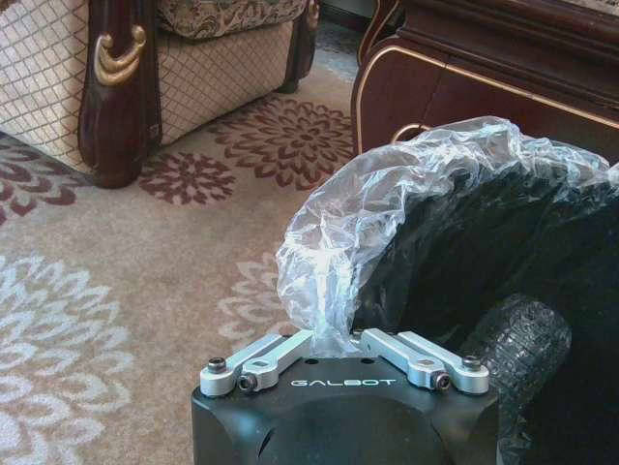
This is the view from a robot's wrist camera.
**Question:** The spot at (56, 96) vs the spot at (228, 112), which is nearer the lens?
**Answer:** the spot at (56, 96)

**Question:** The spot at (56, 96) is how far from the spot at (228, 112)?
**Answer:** 0.593 m

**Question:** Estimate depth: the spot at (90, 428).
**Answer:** 0.479 m

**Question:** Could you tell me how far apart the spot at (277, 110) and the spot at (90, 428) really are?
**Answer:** 1.071 m

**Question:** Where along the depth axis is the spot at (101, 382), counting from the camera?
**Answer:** 0.523 m

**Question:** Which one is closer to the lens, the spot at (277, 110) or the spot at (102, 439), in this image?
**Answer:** the spot at (102, 439)

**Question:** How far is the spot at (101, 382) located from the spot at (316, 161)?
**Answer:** 0.776 m

